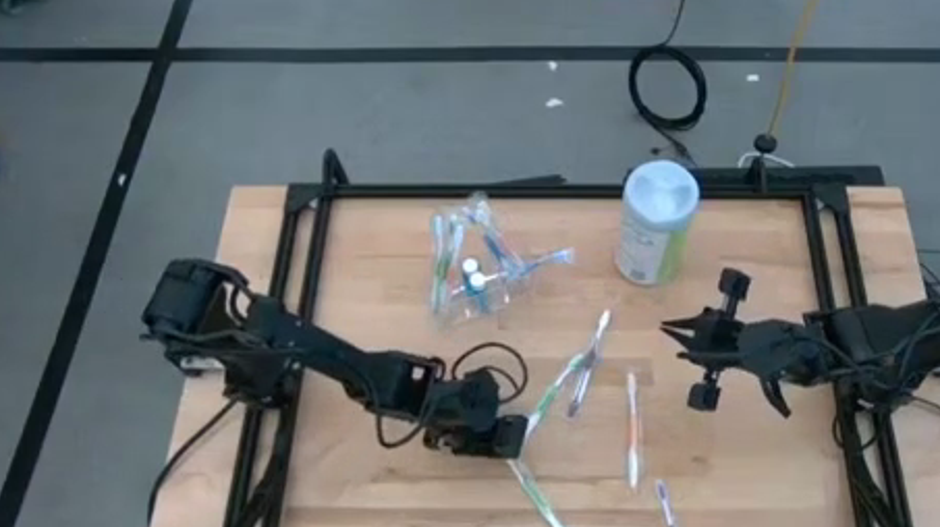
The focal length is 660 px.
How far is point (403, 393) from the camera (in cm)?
82.2
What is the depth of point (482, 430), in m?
0.92
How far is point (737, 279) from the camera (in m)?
0.81
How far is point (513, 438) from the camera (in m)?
0.88
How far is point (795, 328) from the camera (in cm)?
69.0
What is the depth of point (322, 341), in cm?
74.3
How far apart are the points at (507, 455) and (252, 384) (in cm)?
35.6
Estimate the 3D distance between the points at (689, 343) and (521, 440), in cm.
26.1
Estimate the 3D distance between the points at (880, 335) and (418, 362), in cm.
54.5
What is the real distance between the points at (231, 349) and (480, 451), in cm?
37.6
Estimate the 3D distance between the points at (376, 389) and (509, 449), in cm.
19.6
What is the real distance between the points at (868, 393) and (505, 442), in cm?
50.6
